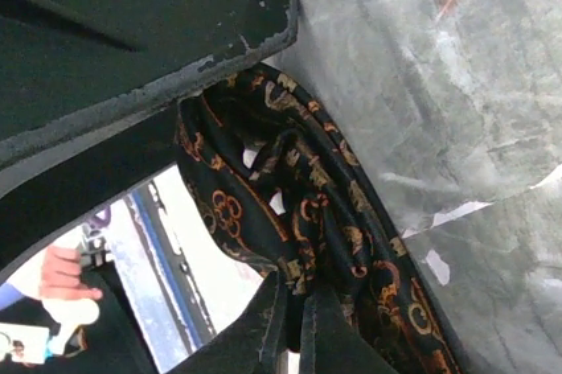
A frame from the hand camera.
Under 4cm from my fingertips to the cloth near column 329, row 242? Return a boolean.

True

